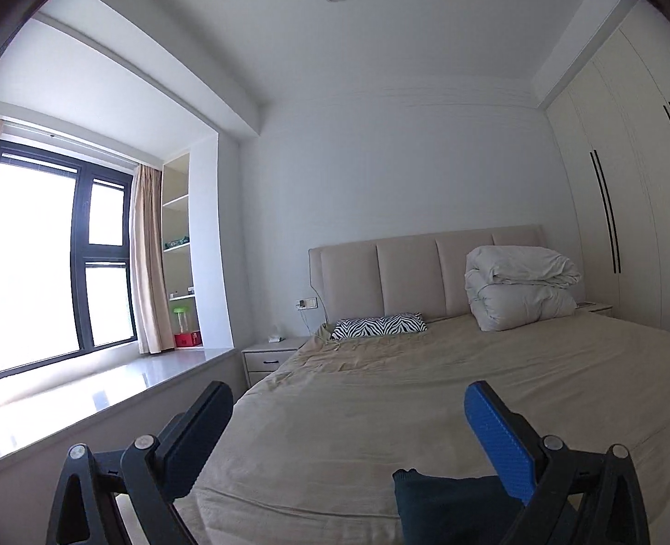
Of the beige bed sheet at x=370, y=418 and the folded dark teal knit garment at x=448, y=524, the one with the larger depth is the beige bed sheet.
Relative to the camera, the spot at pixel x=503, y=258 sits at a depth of 1.37 meters.
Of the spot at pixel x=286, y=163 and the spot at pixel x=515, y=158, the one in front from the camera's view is the spot at pixel x=515, y=158.
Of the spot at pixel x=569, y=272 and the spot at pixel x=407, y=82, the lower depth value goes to the spot at pixel x=569, y=272.
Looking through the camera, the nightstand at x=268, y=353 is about 2.08 meters away.
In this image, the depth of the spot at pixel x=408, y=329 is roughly 1.74 meters.
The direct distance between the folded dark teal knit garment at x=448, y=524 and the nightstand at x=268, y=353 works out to 1.97 meters.
